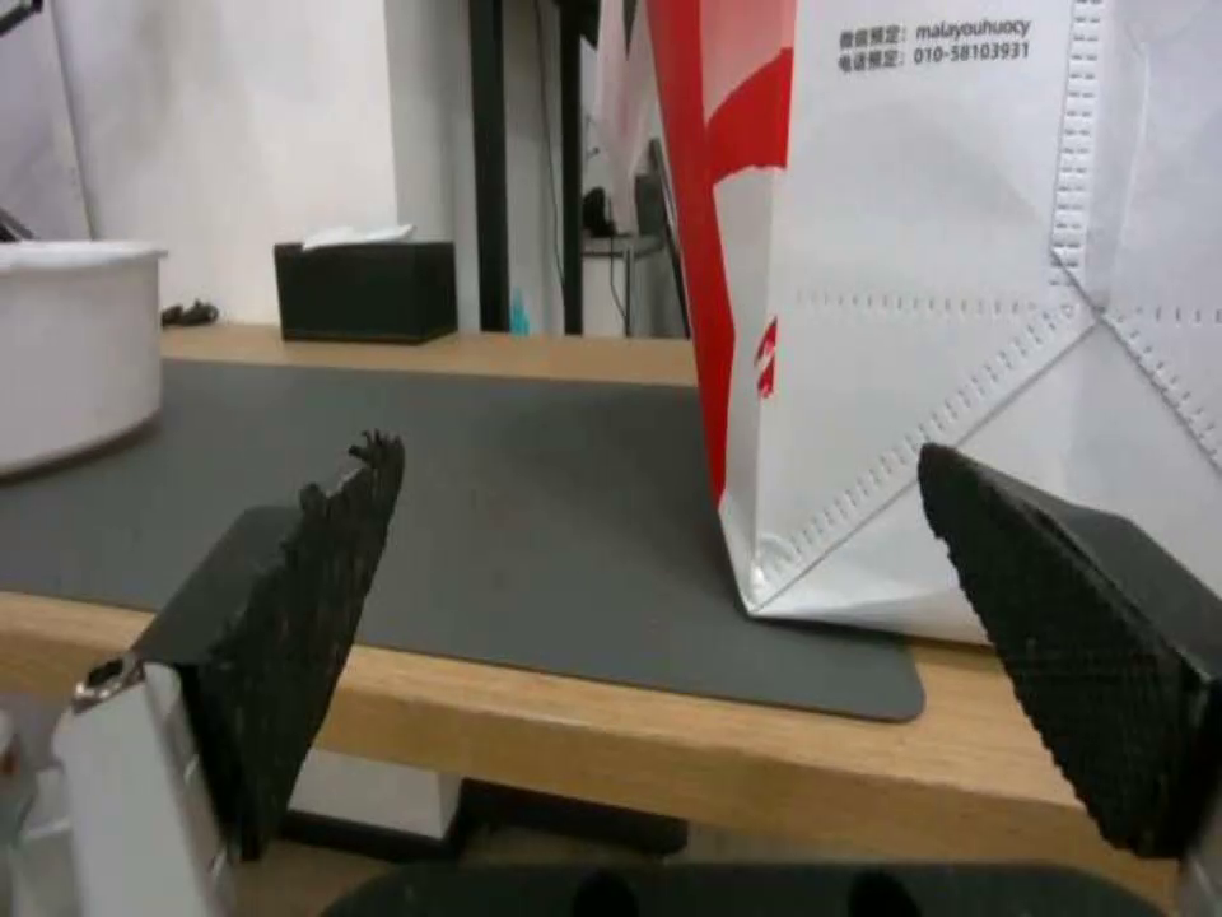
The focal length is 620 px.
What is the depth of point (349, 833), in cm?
115.0
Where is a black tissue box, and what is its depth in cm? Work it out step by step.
Position in the image: (379, 291)
Edges: (279, 292), (455, 292)
Size in the image = 455 − 279 = 176 px
Real size ≈ 22.4 cm
Distance from the camera = focal length × real size / size in the image = 620 × 22.4 / 176 = 78.9 cm
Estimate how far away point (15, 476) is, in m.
0.393
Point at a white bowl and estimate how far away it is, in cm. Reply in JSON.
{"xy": [78, 301], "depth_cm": 37.7}
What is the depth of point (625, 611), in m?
0.282
